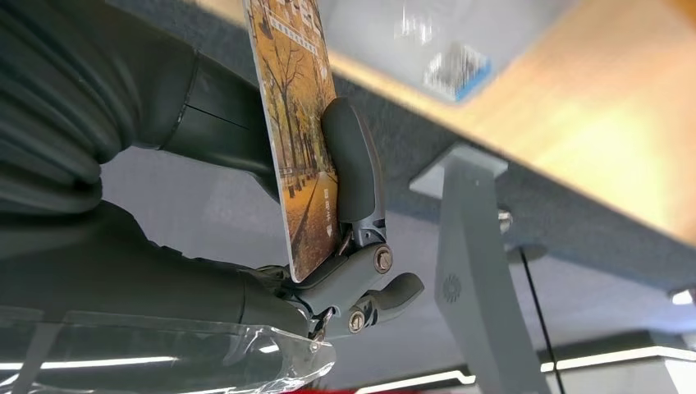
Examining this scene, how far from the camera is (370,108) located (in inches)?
49.68
